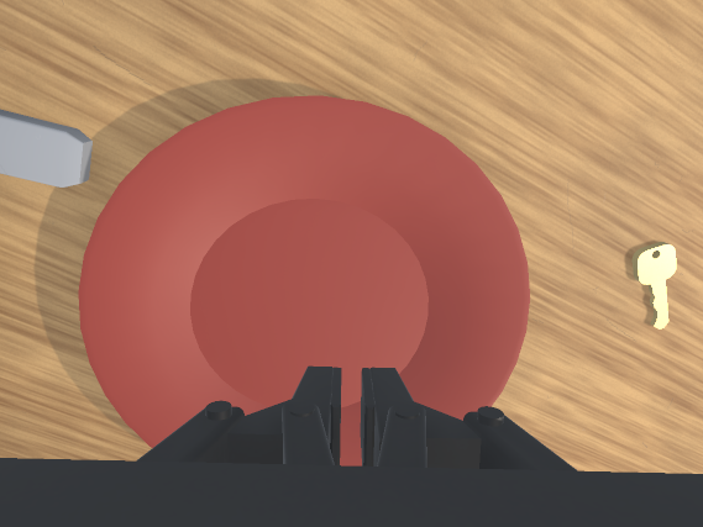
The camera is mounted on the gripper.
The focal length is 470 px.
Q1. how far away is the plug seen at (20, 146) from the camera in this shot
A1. 171 mm

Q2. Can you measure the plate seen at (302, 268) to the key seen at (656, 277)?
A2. 169 mm

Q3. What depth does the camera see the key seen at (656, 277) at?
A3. 229 mm

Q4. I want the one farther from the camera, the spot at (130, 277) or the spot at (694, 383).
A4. The spot at (694, 383)

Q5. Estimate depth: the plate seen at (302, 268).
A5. 208 mm

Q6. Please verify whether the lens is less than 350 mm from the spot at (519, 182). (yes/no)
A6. Yes

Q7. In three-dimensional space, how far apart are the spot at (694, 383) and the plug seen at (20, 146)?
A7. 339 mm

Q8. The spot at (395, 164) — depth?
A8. 187 mm

